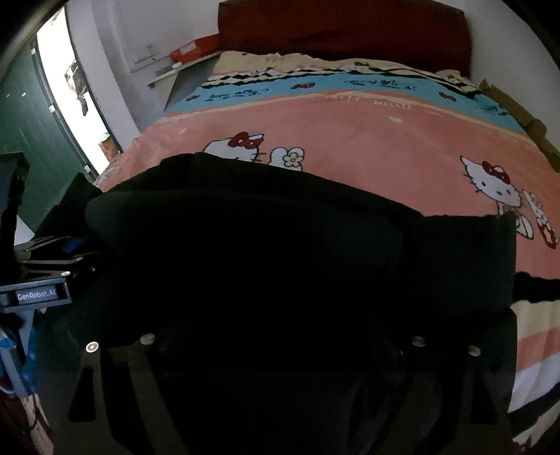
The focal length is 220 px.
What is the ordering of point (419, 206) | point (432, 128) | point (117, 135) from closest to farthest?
point (419, 206)
point (432, 128)
point (117, 135)

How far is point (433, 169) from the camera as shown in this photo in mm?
290

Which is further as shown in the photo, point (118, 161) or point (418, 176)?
point (118, 161)

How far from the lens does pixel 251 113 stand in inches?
19.61

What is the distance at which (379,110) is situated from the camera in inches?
16.87

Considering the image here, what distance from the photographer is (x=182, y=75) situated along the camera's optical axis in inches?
32.62

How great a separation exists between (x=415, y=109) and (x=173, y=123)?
749mm

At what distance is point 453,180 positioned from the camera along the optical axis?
0.271 meters

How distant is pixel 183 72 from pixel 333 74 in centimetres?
81.2

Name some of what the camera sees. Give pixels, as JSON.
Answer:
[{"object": "green door", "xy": [21, 139]}]

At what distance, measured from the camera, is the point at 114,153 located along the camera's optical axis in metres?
1.893

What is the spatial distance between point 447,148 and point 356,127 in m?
0.204

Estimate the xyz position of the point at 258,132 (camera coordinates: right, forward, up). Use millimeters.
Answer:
(-55, 415, 224)

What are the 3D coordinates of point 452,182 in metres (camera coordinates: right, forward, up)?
(0.276, 0.269, 0.093)

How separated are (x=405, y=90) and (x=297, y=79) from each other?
0.403 metres

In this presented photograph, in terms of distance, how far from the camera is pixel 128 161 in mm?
462

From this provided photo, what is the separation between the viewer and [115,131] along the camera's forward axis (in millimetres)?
863
